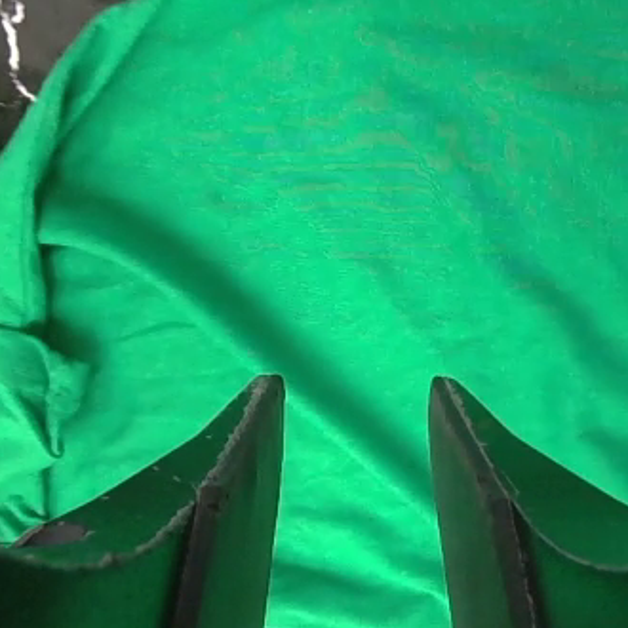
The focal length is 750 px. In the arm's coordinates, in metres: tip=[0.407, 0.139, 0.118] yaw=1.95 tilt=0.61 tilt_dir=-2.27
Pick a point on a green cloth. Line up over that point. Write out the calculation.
Green cloth: pixel (471, 132)
Where the gripper would land: (457, 252)
Gap right in the picture ≈ 0.004 m
Gap up in the picture ≈ 0.039 m
Picture right, in the arm's axes = (cos(yaw), sin(yaw)) = (cos(1.95), sin(1.95)) = (-0.370, 0.929)
Picture up, in the arm's axes = (-sin(yaw), cos(yaw)) = (-0.929, -0.370)
Move = gap right × picture right + gap up × picture up = 0.004 × (-0.370, 0.929) + 0.039 × (-0.929, -0.370) = (-0.038, -0.011) m
New position = tip + move = (0.407, 0.139) + (-0.038, -0.011) = (0.369, 0.128) m
Length of the move = √((-0.038)² + (-0.011)²) = 0.040 m
Lined up already (within 0.02 m)? 0.040 ≥ 0.02, so no
